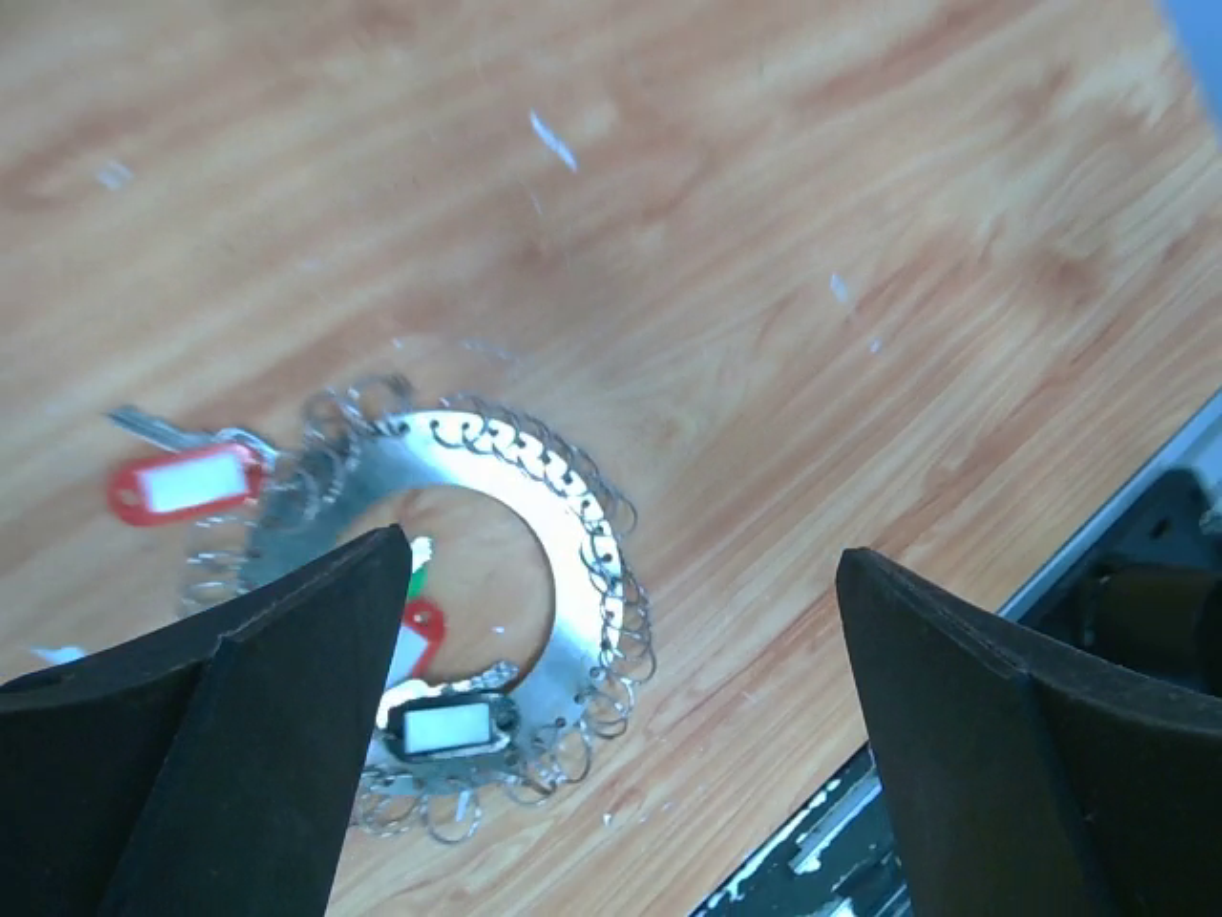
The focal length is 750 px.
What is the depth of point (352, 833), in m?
0.265
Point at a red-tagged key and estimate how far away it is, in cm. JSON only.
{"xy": [214, 478], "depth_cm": 25.2}
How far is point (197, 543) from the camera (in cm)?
25.2
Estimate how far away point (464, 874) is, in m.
0.277
